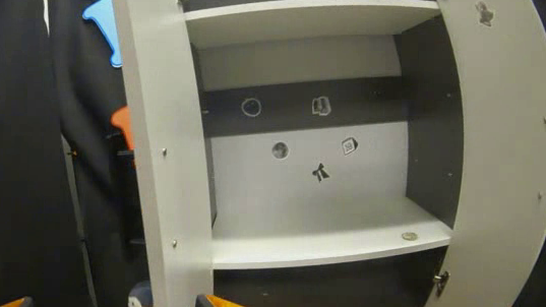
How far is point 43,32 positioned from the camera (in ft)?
2.89

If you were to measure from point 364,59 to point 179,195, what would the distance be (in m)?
0.63

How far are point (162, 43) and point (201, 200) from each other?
231 mm

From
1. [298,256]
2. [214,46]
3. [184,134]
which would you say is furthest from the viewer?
[214,46]

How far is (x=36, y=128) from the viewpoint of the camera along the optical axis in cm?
84.1

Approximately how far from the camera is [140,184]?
22.8cm

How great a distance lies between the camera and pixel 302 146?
74.6 centimetres

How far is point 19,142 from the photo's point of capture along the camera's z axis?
77.0cm

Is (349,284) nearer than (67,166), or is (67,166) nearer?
(349,284)

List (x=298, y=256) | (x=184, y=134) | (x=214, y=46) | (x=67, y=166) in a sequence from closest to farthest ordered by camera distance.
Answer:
1. (x=184, y=134)
2. (x=298, y=256)
3. (x=214, y=46)
4. (x=67, y=166)

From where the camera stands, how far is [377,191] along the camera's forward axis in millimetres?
774

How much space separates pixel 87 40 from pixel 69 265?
38.81 inches

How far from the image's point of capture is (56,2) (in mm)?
925

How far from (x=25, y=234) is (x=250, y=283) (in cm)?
71.6

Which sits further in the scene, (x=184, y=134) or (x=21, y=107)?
(x=21, y=107)

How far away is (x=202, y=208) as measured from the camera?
16.52 inches

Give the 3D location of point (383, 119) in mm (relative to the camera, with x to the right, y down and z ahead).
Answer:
(280, -89, 762)

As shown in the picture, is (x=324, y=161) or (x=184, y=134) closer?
(x=184, y=134)

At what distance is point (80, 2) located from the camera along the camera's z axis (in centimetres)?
96.8

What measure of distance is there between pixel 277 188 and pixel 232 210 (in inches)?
4.70

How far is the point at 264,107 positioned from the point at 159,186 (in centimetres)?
51.7

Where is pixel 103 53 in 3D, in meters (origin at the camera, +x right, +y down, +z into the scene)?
(-0.582, -0.427, 1.007)

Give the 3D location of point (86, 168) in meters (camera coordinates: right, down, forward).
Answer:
(-0.676, 0.062, 1.045)
